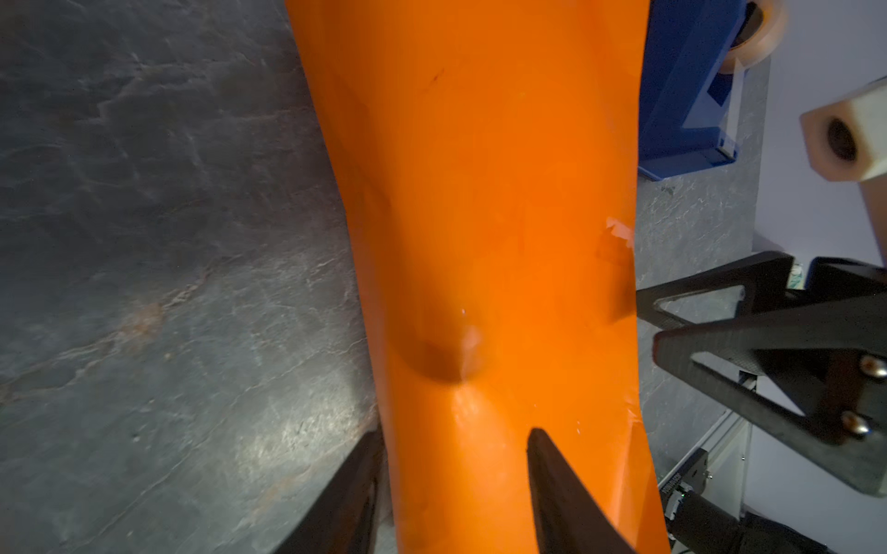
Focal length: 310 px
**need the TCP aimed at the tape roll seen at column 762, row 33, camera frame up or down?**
Looks like up.

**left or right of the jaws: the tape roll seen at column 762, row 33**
I'm going with right.

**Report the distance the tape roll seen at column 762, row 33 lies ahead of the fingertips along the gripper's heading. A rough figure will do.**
Approximately 21 cm.

